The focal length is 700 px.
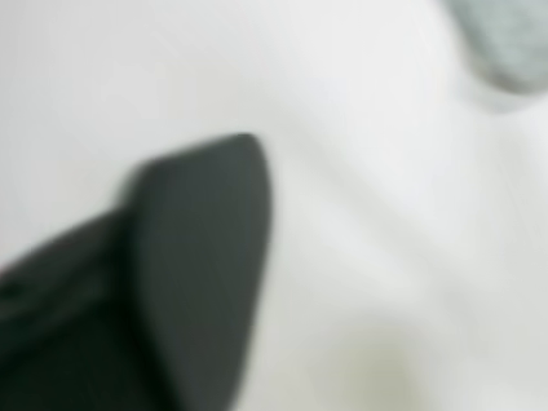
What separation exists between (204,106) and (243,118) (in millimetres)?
26

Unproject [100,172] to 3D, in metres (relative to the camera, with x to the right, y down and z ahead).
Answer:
(-0.079, -0.016, 0.388)

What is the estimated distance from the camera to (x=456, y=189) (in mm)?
249

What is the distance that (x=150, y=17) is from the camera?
1.270ft

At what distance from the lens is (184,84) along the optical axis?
36.1 cm

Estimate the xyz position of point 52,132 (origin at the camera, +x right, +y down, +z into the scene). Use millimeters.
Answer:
(-108, -38, 419)

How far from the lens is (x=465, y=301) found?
0.783ft

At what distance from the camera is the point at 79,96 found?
41.1cm

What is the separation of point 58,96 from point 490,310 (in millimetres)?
277

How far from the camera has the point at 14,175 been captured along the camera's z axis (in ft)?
1.422

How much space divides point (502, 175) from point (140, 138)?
0.640ft

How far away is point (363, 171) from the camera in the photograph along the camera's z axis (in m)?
0.280

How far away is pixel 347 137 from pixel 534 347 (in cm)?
11.7

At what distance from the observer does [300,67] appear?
0.314 metres

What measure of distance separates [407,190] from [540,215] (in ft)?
0.184

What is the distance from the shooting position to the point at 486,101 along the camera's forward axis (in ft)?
0.809

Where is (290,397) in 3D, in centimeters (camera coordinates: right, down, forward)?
(0.7, 7.6, 28.7)
